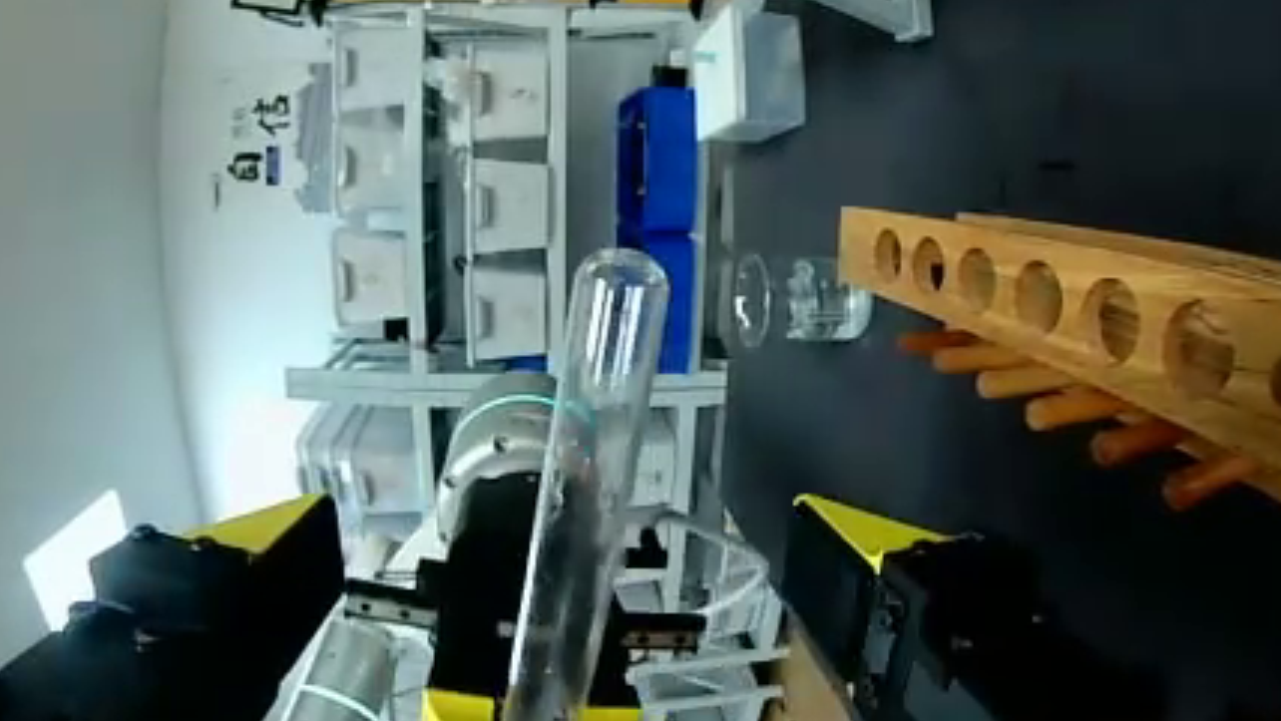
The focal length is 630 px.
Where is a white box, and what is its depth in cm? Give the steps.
Pixel: (510, 195)
Opposite edges: (508, 163), (508, 249)
Size in pixels = 249 - 163 = 86 px
Real size ≈ 24.3 cm
Depth = focal length × real size / size in pixels = 630 × 24.3 / 86 = 178.0 cm
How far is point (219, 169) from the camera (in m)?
2.29
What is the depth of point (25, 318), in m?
1.48
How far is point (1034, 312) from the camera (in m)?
0.15
